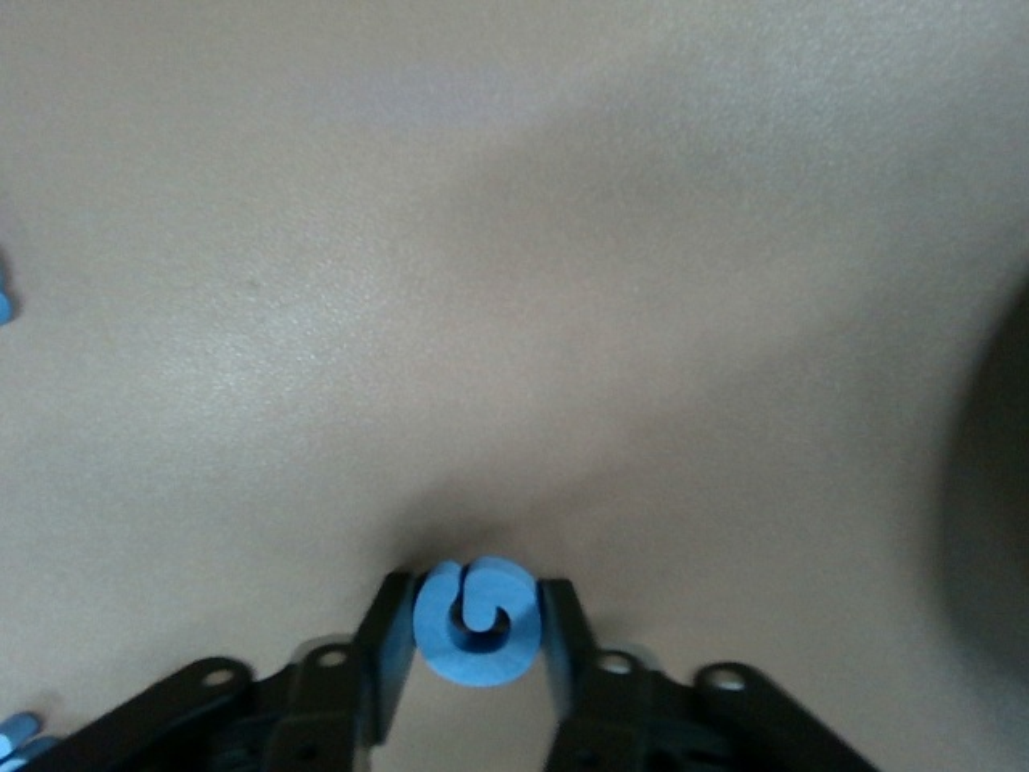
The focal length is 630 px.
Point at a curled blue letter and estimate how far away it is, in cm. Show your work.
Pixel: (479, 623)
Opposite edges: (414, 621), (541, 621)
Span in the image = 541 - 414 = 127 px
Actual span ≈ 3.0 cm
Distance = focal length × actual span / span in the image = 630 × 3.0 / 127 = 14.9 cm
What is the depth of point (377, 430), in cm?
15.0
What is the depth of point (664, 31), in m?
0.129
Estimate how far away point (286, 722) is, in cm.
9.1
